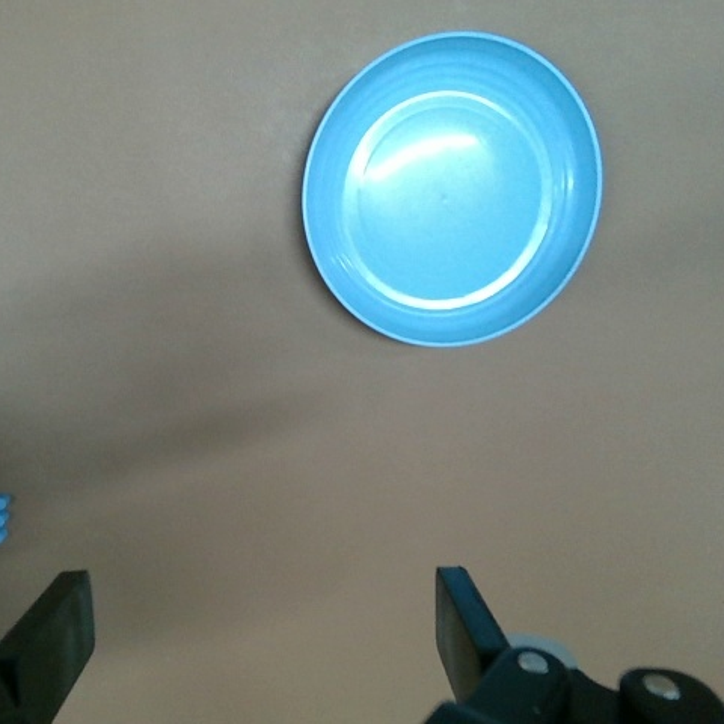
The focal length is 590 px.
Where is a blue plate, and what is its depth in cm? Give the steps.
Position in the image: (453, 177)
Edges: (452, 33), (452, 344)
Size in the image = 344 - 33 = 311 px
True size ≈ 19.6 cm
Depth = focal length * true size / size in the image = 590 * 19.6 / 311 = 37.2 cm
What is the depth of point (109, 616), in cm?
47.5
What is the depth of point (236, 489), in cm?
45.1
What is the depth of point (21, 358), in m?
0.414
